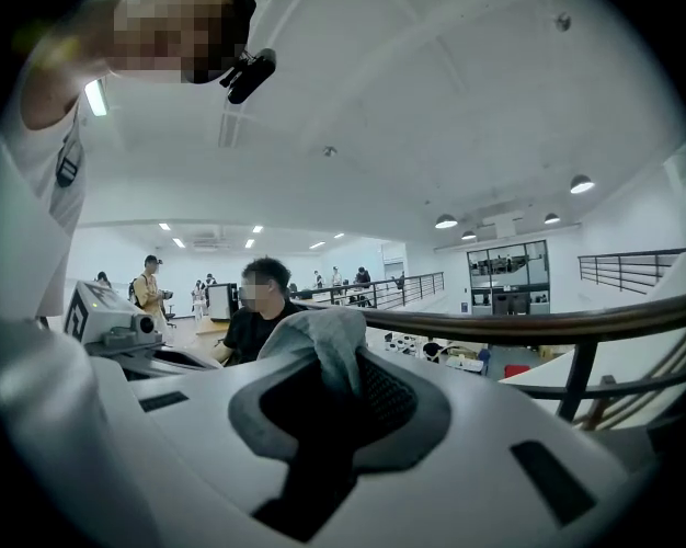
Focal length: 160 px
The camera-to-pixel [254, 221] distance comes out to 2.29 m.
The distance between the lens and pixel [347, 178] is 3.11 m.
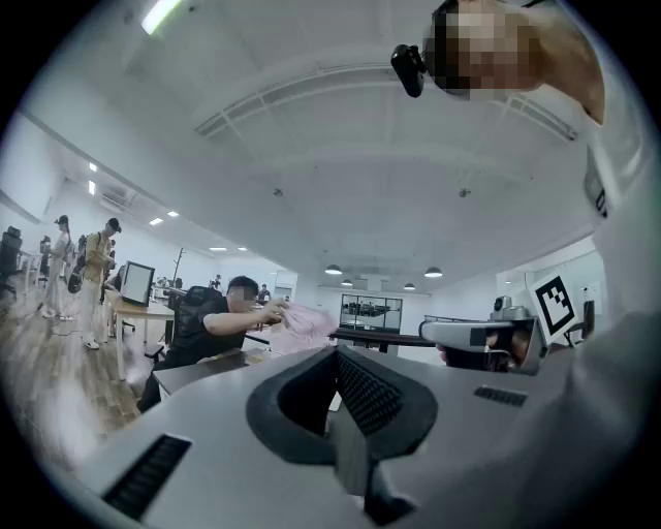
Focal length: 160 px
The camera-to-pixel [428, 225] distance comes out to 3.30 m.
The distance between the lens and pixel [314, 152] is 2.23 m.
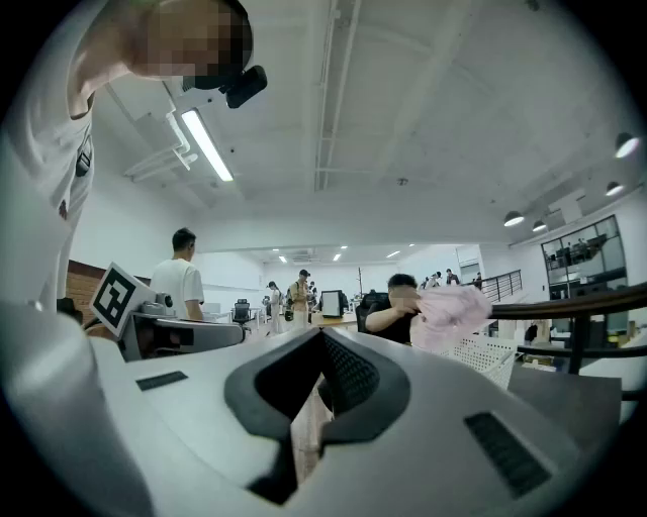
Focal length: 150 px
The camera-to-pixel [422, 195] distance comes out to 3.16 m.
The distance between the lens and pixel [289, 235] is 3.01 m.
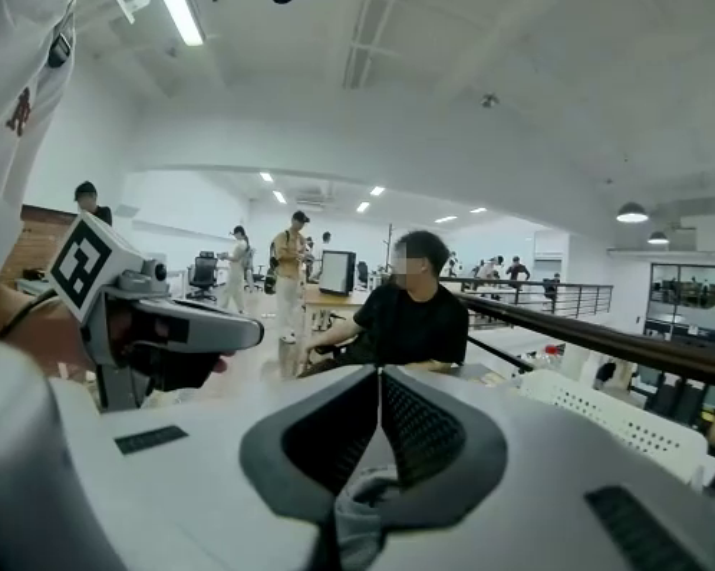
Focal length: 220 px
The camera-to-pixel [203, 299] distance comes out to 4.15 m.
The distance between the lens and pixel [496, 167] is 2.48 m.
